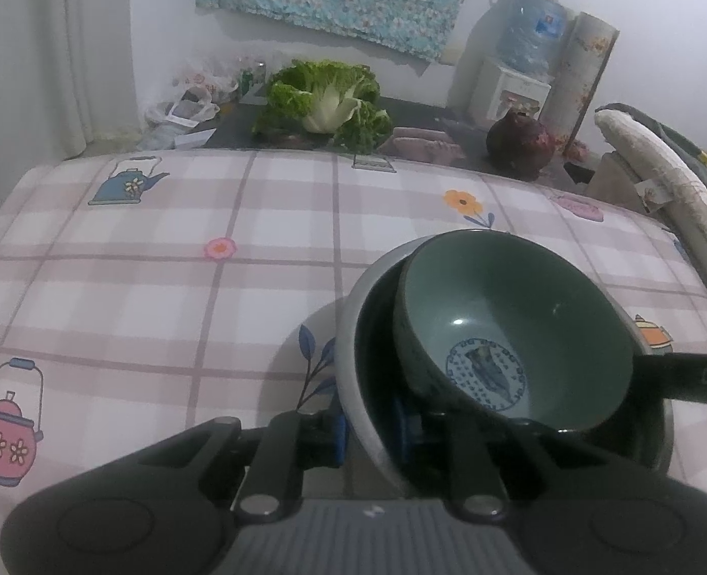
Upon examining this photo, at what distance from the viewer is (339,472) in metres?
0.152

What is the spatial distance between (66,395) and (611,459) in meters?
0.227

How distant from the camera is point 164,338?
0.605 feet

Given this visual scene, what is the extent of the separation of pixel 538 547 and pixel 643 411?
0.133 metres

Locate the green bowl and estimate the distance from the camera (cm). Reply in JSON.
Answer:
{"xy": [511, 325], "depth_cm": 19.6}

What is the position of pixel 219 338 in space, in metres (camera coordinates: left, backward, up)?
(0.071, -0.191, -0.026)

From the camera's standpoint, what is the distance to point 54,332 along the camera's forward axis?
0.173 metres

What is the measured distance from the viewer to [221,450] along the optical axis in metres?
0.078

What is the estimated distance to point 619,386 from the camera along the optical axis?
0.439ft

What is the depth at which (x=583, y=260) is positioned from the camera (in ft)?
0.947

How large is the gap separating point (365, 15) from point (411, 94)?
0.489 m

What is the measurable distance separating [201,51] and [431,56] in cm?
113.7

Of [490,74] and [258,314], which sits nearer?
[258,314]

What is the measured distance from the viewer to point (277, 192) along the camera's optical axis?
11.09 inches

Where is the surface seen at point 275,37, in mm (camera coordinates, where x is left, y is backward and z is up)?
(388, -1511, 1204)

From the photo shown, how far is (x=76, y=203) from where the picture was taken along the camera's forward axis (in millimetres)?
249

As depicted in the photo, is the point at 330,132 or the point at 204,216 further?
the point at 330,132

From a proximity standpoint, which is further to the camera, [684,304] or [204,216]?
[684,304]
